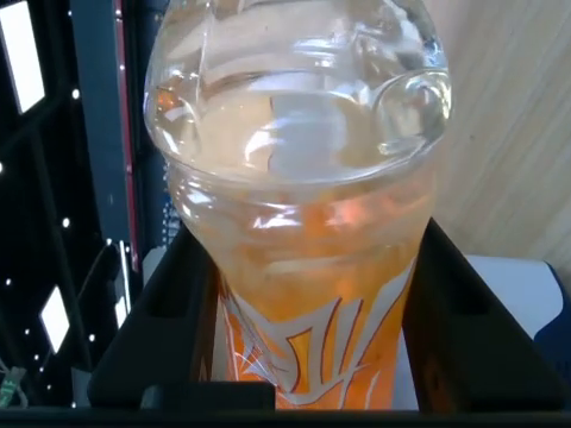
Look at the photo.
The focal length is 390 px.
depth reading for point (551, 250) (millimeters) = 196
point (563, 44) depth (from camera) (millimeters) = 206
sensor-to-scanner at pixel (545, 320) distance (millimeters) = 163
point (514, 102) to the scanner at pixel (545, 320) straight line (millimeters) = 137
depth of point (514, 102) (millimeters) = 238
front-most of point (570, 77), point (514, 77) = point (570, 77)
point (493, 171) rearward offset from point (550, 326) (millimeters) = 87
